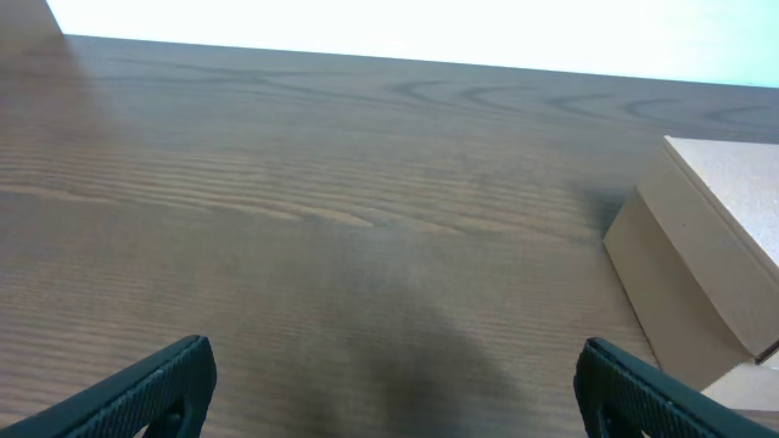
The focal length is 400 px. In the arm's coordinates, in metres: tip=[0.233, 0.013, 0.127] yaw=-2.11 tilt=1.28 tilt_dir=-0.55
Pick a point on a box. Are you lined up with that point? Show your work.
Box: pixel (690, 242)
Spot straight below the gripper: below the image
Offset right in the image ≈ 0.174 m
Offset up in the image ≈ 0.109 m
Image right, in the arm's axes = (cos(yaw), sin(yaw)) = (cos(-2.11), sin(-2.11)) = (-0.513, -0.858)
Image up, in the arm's axes = (-sin(yaw), cos(yaw)) = (0.858, -0.513)
Move = offset right × image right + offset up × image up = 0.174 × (-0.513, -0.858) + 0.109 × (0.858, -0.513) = (0.004, -0.205) m
Goal = tip + move = (0.233, 0.013) + (0.004, -0.205) = (0.237, -0.192) m
Length of the move = √(0.004² + (-0.205)²) = 0.205 m
Lined up (within 0.02 m)? 0.205 ≥ 0.02, so no
